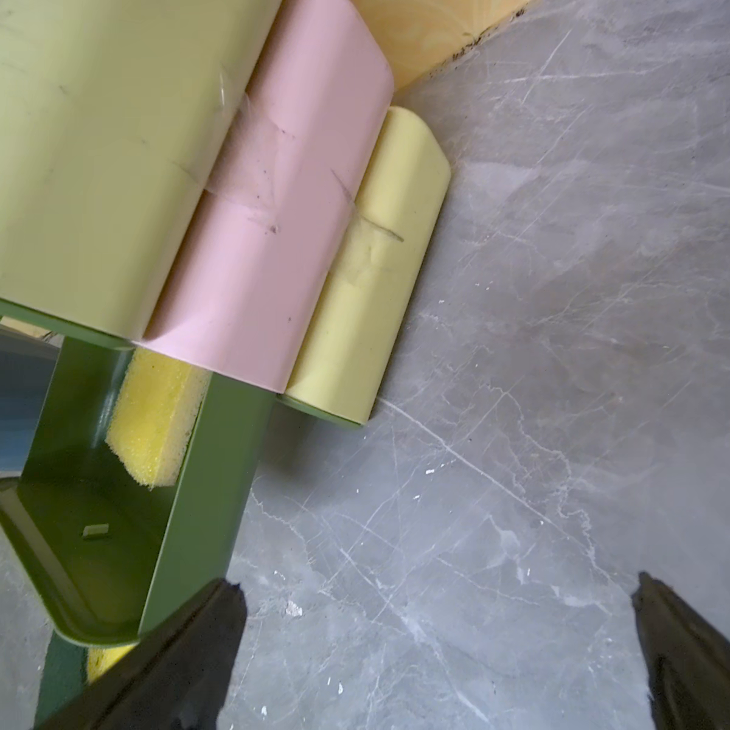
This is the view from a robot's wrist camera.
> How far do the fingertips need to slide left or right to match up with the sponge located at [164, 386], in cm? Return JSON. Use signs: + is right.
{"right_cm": -16.9}
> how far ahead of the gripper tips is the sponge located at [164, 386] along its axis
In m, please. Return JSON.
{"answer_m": 0.164}
